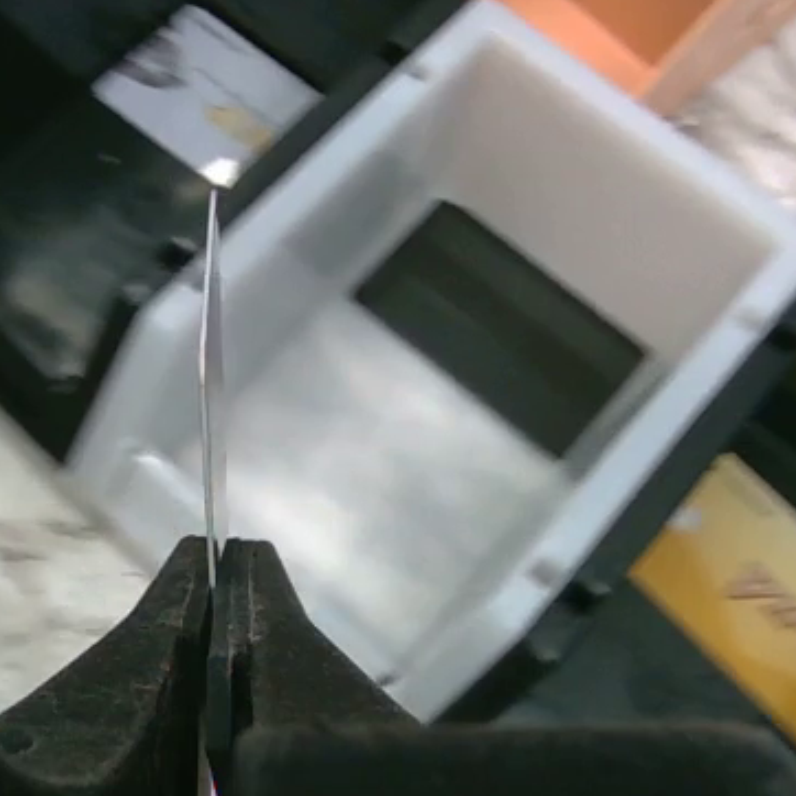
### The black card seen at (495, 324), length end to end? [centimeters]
9 cm

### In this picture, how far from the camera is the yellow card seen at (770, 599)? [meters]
0.30 m

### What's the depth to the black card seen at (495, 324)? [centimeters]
32 cm

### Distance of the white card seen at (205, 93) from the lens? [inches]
14 in

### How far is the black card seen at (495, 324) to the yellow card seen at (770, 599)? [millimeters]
123 mm

